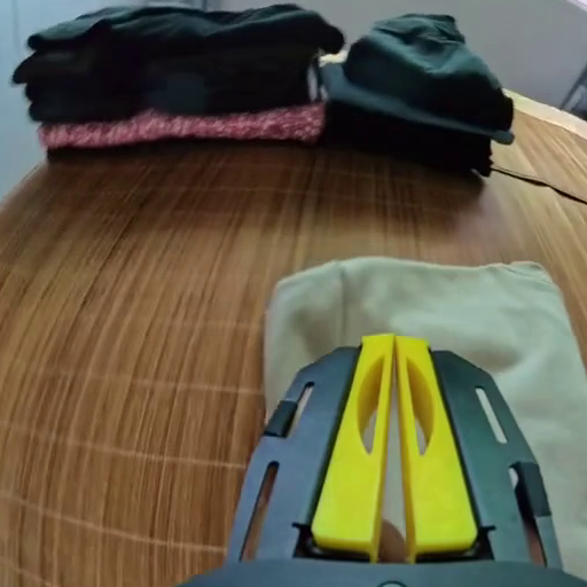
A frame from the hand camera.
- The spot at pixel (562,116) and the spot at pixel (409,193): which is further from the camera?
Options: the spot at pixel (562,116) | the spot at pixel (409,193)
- the spot at pixel (562,116)
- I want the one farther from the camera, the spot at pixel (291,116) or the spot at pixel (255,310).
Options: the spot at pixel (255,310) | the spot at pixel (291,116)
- the spot at pixel (291,116)
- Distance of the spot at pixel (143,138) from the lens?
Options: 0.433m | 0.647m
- 0.647m
